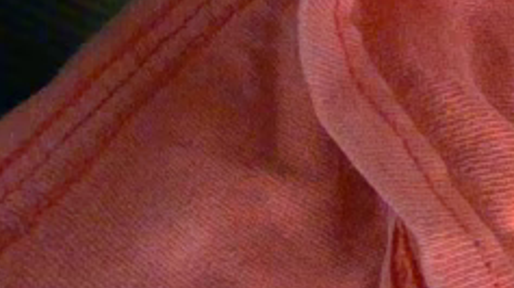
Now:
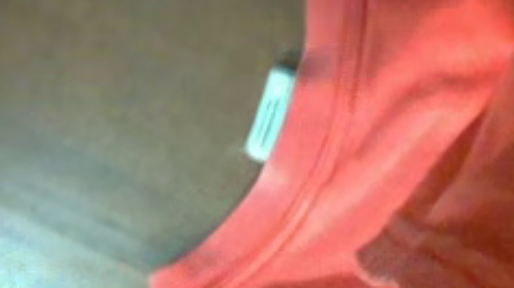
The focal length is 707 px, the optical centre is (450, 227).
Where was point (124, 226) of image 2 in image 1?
out of view
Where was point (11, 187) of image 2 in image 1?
out of view
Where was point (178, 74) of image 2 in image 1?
out of view
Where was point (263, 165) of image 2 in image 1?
out of view
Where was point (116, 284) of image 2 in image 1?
out of view
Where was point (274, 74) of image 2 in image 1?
out of view
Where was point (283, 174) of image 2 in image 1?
out of view
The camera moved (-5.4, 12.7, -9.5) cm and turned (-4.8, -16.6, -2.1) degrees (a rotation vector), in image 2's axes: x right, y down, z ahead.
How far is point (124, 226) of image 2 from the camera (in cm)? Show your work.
In image 1: out of view, so can't triangulate
Estimated depth ~ 28.0 cm
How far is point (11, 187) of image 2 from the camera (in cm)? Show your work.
In image 1: out of view, so can't triangulate
Estimated depth ~ 27.7 cm
